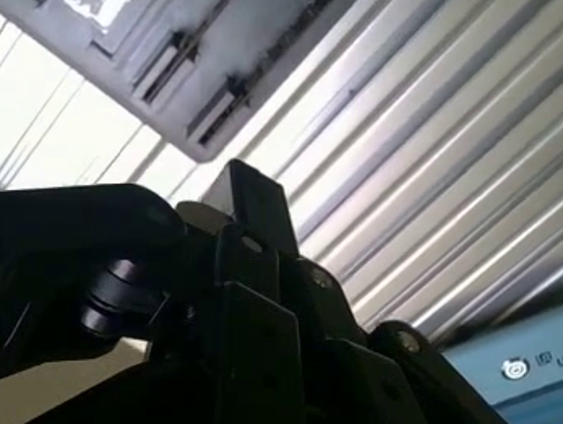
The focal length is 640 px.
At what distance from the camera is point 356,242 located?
0.394 metres

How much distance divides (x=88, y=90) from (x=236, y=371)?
29.2 centimetres

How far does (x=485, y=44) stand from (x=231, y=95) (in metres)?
0.137

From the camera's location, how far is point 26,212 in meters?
0.093

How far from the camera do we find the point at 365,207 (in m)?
0.384

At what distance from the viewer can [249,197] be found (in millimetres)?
143

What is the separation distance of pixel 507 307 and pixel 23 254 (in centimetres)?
38.8

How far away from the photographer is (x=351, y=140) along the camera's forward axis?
1.194ft

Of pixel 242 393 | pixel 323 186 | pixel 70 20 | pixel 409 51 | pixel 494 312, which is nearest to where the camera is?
pixel 242 393

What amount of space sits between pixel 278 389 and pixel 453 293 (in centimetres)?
35.5

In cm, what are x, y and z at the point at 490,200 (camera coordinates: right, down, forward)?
(12.1, -0.6, 38.6)

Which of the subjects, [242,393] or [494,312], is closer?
[242,393]

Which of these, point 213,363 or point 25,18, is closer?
point 213,363

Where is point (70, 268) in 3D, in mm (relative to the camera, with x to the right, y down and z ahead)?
(-32, 9, 94)

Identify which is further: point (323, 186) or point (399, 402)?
point (323, 186)

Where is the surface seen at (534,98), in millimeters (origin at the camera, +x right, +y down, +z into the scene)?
(136, -61, 360)

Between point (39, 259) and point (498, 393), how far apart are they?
38.1cm

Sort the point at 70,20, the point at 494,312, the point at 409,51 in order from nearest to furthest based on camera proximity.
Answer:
1. the point at 70,20
2. the point at 409,51
3. the point at 494,312

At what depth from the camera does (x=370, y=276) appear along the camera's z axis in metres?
0.406

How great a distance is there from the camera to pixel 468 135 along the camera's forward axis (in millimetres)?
367

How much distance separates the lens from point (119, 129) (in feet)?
1.151

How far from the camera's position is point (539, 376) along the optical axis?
15.97 inches

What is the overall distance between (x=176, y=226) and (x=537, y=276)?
0.354 metres
